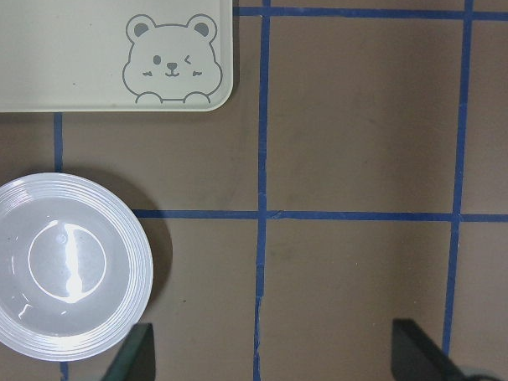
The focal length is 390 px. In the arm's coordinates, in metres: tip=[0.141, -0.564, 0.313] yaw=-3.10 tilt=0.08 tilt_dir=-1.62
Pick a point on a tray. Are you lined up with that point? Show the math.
Tray: at (54, 48)
Where the gripper would land: (250, 227)
Gap right in the picture ~ -0.223 m
Gap up in the picture ~ 0.216 m
Picture right, in the arm's axes = (cos(yaw), sin(yaw)) = (cos(-3.10), sin(-3.10)) = (-0.999, -0.042)
Picture up, in the arm's axes = (-sin(yaw), cos(yaw)) = (0.042, -0.999)
Move = gap right * picture right + gap up * picture up = -0.223 * (-0.999, -0.042) + 0.216 * (0.042, -0.999) = (0.232, -0.206) m
Goal = tip + move = (0.141, -0.564) + (0.232, -0.206) = (0.373, -0.770) m
Length of the move = sqrt(0.232**2 + (-0.206)**2) = 0.310 m
Lined up (within 0.02 m)? 0.310 >= 0.02, so no
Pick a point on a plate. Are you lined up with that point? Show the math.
Plate: at (61, 255)
Where the gripper would land: (250, 227)
Gap right in the picture ~ -0.231 m
Gap up in the picture ~ -0.028 m
Picture right, in the arm's axes = (cos(yaw), sin(yaw)) = (cos(-3.10), sin(-3.10)) = (-0.999, -0.042)
Picture up, in the arm's axes = (-sin(yaw), cos(yaw)) = (0.042, -0.999)
Move = gap right * picture right + gap up * picture up = -0.231 * (-0.999, -0.042) + (-0.028) * (0.042, -0.999) = (0.230, 0.038) m
Goal = tip + move = (0.141, -0.564) + (0.230, 0.038) = (0.371, -0.526) m
Length of the move = sqrt(0.230**2 + 0.038**2) = 0.233 m
Lined up (within 0.02 m)? 0.233 >= 0.02, so no
